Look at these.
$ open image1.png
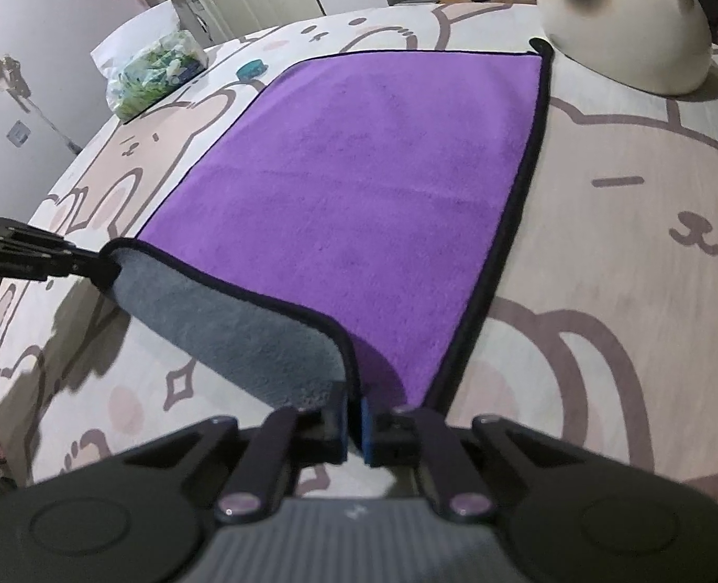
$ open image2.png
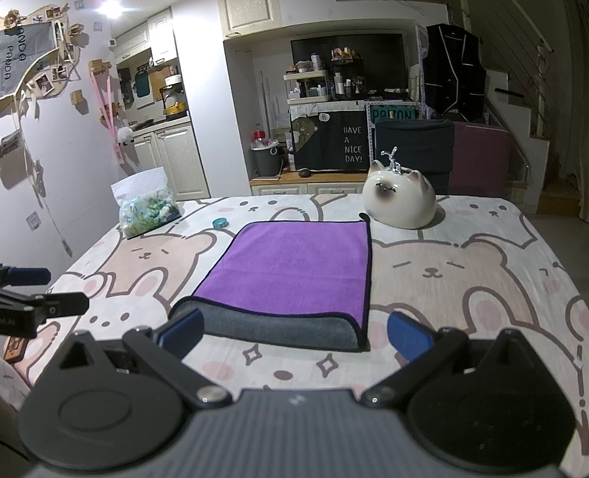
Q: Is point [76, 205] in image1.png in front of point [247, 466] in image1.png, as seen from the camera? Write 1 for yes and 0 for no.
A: 0
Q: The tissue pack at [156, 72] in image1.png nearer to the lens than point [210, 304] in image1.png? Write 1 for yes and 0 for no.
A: 0
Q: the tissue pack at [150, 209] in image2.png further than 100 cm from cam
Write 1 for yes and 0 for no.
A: 0
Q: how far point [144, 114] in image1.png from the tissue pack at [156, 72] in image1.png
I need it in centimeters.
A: 7.5 cm
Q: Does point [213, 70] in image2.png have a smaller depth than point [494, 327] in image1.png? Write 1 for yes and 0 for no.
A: 0
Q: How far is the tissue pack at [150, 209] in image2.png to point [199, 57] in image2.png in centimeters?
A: 185.6 cm
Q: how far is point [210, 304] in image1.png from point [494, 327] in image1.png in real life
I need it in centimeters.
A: 16.1 cm
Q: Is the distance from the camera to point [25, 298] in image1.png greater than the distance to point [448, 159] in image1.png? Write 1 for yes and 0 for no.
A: 1
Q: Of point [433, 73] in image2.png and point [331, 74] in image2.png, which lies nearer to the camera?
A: Point [433, 73] in image2.png
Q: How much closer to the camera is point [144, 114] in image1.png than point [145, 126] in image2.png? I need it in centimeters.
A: 196.5 cm
